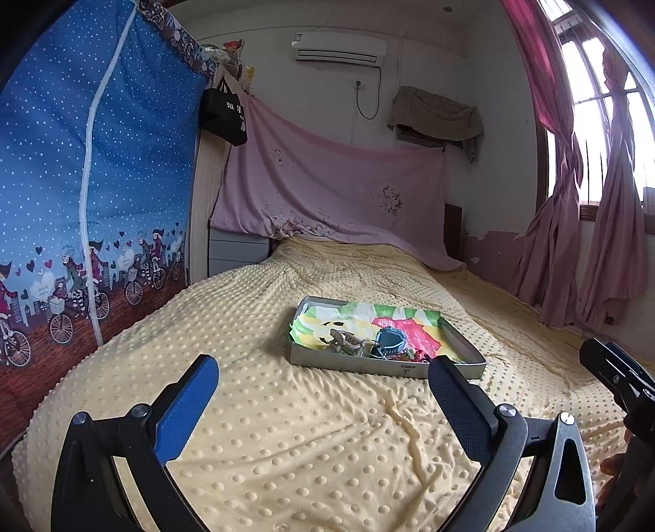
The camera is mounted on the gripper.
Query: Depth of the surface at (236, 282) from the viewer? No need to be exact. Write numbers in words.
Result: Sixty-eight centimetres
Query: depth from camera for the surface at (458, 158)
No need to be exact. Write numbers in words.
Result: One hundred seventy-five centimetres
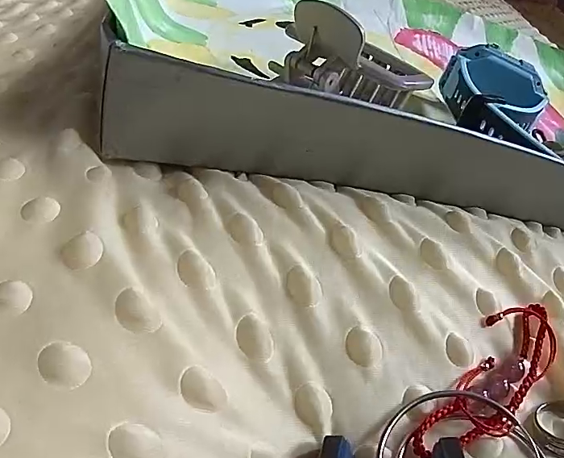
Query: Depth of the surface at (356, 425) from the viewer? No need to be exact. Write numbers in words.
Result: Eleven centimetres
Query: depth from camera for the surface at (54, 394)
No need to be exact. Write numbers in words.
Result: Nine centimetres
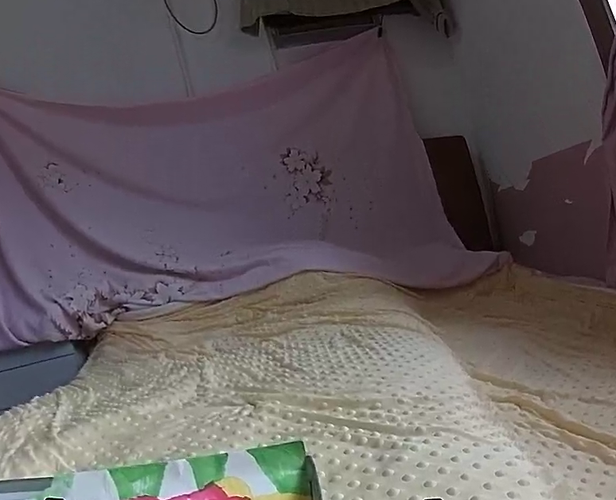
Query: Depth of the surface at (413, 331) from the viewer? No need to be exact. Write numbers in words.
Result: Eighty-eight centimetres
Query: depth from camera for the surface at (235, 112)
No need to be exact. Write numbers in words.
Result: One hundred eighty centimetres
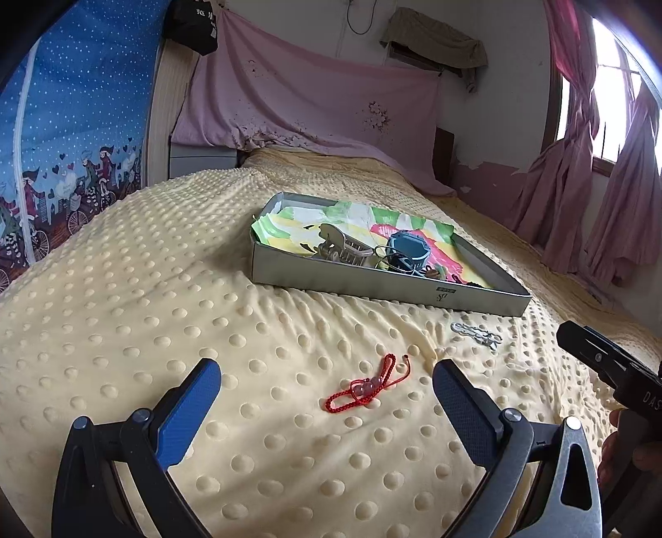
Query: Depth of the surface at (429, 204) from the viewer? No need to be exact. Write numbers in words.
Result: Eighty-five centimetres
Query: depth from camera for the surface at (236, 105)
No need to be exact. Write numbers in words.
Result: One hundred fourteen centimetres
